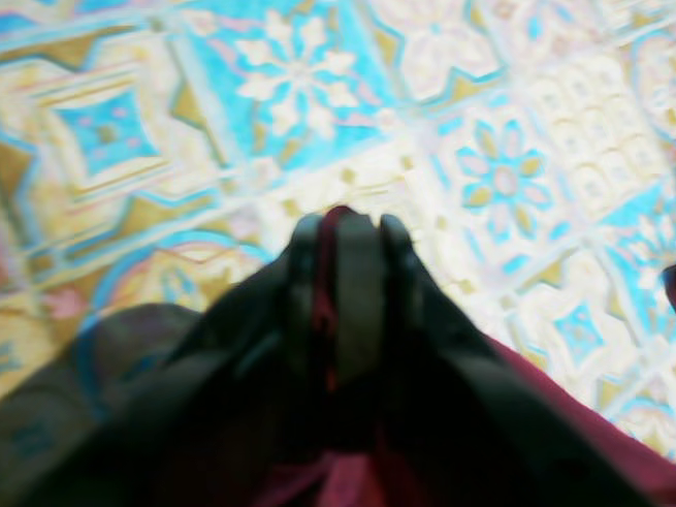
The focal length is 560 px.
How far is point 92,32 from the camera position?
22.6 cm

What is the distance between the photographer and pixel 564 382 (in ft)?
0.907

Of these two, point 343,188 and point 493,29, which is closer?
point 343,188

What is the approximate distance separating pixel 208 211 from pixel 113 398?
3.12 inches

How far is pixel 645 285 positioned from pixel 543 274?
7.7 centimetres

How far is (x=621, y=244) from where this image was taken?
0.319m

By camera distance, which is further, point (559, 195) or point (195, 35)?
point (559, 195)

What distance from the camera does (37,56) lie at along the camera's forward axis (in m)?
0.215

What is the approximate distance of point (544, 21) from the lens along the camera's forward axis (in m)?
0.341

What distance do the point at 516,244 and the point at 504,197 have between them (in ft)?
0.083

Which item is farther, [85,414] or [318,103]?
[318,103]

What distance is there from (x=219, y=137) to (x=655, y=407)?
26.6 centimetres

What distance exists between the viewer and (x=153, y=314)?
0.679 feet

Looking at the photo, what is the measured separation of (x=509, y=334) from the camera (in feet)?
0.887

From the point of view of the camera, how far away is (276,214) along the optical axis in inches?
9.36

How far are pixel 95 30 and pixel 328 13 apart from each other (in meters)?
0.107

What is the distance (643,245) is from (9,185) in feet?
1.056

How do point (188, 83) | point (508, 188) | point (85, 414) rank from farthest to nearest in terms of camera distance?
point (508, 188) > point (188, 83) > point (85, 414)

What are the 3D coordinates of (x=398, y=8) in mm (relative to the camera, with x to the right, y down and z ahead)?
(32, -126, 296)

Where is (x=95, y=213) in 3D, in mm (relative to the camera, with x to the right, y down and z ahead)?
(-89, -14, 208)

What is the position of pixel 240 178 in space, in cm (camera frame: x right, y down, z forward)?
(-4.0, -3.1, 23.5)

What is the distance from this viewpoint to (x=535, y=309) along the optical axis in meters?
0.281

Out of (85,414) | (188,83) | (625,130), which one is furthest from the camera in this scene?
(625,130)
